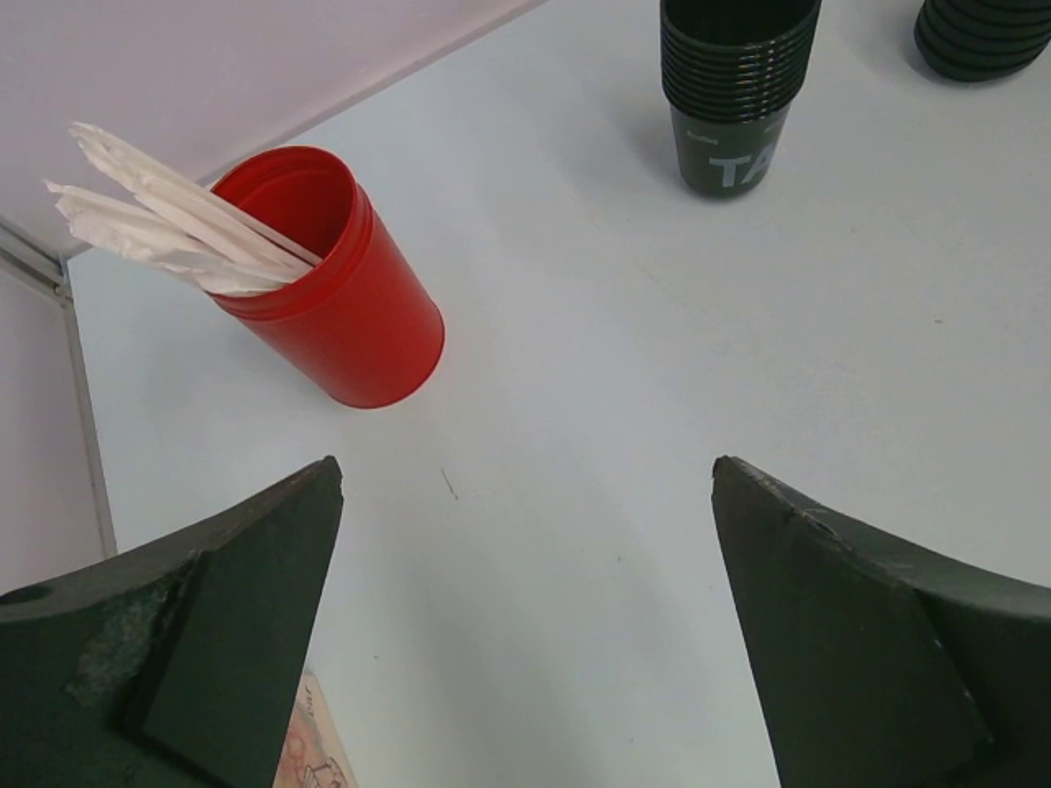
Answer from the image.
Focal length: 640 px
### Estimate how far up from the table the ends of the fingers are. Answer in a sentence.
To bring its tips level with the table, the hand must descend 0.267 m.

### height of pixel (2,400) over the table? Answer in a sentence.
Measured up from the table, pixel (2,400) is at 0.047 m.

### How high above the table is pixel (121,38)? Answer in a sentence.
Pixel (121,38) is 0.130 m above the table.

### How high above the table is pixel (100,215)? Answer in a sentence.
Measured up from the table, pixel (100,215) is at 0.203 m.

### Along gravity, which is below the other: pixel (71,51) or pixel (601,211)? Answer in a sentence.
Of pixel (71,51) and pixel (601,211), pixel (601,211) is lower.

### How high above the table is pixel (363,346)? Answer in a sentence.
Relative to the table, the height of pixel (363,346) is 0.080 m.

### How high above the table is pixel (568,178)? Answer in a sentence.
Measured up from the table, pixel (568,178) is at 0.000 m.

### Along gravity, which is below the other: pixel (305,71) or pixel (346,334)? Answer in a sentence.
Of pixel (305,71) and pixel (346,334), pixel (305,71) is lower.

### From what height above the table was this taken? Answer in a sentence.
The lens's height over the table is 0.407 m.

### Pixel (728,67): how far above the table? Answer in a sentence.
Pixel (728,67) is 0.133 m above the table.

